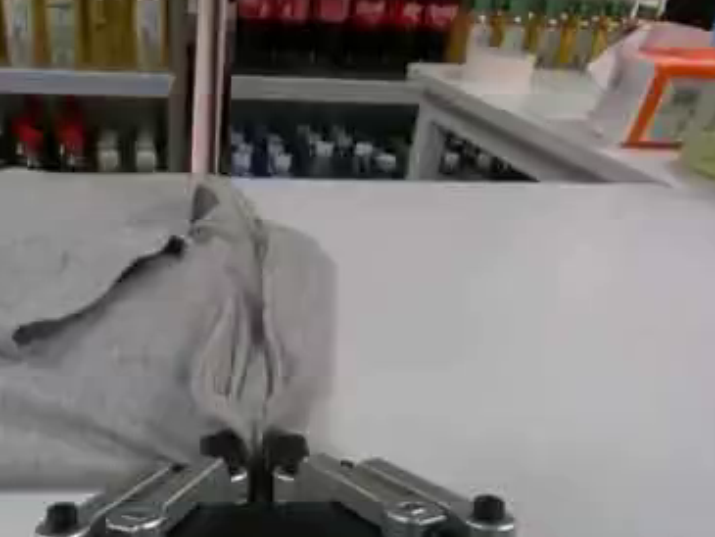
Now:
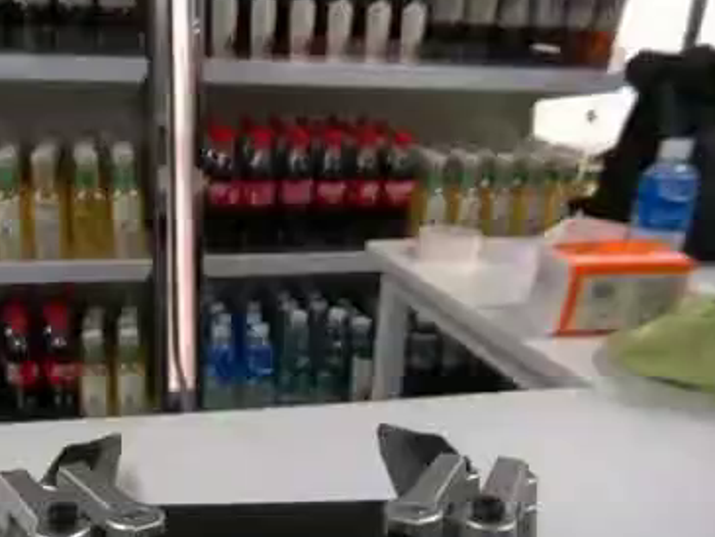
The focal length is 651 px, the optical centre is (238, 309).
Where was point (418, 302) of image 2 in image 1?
[460, 124]
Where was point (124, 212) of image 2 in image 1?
[146, 19]
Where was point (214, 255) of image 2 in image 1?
[240, 75]
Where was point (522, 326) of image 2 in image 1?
[587, 136]
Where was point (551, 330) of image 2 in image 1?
[621, 140]
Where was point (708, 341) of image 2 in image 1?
out of view
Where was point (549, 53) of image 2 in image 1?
out of view
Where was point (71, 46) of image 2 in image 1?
out of view
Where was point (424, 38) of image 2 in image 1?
out of view
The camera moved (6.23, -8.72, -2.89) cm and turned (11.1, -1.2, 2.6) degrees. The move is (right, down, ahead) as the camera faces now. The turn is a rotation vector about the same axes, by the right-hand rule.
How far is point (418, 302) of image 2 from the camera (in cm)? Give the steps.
In image 1: (460, 124)
Lens distortion: small
Without the rotation = (460, 124) rotated by (-11.1, 1.2, -2.6) degrees = (461, 244)
Parallax in y = 244 − 302 = -58 px
Pixels from centre = 244 − 309 = -65 px
Depth = (focal length × move down − pixels from centre × move ahead) ÷ parallax = (651 × (-8.72) − (-65) × (-2.89)) ÷ (-58) = (-5676.72 − 187.85) ÷ (-58) = -5864.57 ÷ (-58) = 101.1 cm
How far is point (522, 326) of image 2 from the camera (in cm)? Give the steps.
In image 1: (587, 136)
Lens distortion: small
Without the rotation = (587, 136) rotated by (-11.1, 1.2, -2.6) degrees = (587, 249)
Parallax in y = 249 − 326 = -77 px
Pixels from centre = 249 − 309 = -60 px
Depth = (focal length × move down − pixels from centre × move ahead) ÷ parallax = (651 × (-8.72) − (-60) × (-2.89)) ÷ (-77) = (-5676.72 − 173.4) ÷ (-77) = -5850.12 ÷ (-77) = 76.0 cm
